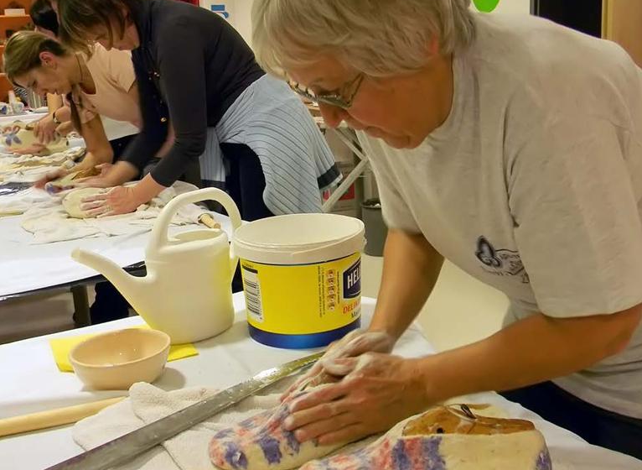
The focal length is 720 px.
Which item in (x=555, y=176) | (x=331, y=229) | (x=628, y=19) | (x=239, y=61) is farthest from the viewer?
(x=628, y=19)

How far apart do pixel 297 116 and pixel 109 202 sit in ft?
2.02

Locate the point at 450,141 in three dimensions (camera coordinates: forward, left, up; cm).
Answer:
(81, -15, 11)

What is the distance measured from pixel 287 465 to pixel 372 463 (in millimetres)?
122

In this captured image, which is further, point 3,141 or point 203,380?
point 3,141

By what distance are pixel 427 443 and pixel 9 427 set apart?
0.55m

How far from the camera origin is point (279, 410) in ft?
2.83

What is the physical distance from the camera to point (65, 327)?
321cm

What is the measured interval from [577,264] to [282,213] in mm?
1538

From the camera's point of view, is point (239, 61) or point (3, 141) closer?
point (239, 61)

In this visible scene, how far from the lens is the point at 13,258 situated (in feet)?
5.76

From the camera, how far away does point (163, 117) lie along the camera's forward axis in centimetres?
240

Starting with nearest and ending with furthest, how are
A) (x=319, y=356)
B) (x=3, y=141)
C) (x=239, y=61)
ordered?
(x=319, y=356), (x=239, y=61), (x=3, y=141)

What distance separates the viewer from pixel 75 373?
1119 millimetres

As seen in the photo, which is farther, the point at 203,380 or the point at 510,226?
the point at 203,380

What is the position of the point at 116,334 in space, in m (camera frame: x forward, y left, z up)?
(1.14, 0.32, -0.15)

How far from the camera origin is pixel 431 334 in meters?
3.08

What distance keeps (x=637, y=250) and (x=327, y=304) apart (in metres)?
0.56

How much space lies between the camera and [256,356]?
116cm

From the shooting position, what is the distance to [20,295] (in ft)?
5.08

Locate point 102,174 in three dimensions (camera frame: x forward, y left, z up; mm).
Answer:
(2518, 745, 205)

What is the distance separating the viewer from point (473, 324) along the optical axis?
3144 millimetres

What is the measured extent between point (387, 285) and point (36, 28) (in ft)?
6.35
